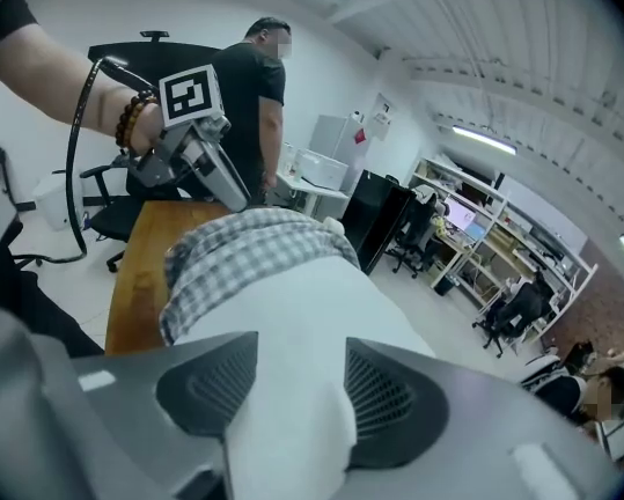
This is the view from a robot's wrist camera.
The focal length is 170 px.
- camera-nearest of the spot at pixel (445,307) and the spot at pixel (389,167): The spot at pixel (445,307).
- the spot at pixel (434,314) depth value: 1.8 m.
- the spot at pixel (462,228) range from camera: 2.3 m.
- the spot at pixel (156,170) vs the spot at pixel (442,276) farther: The spot at pixel (442,276).
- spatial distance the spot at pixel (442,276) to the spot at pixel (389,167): 2.0 m.
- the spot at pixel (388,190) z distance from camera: 1.3 m.
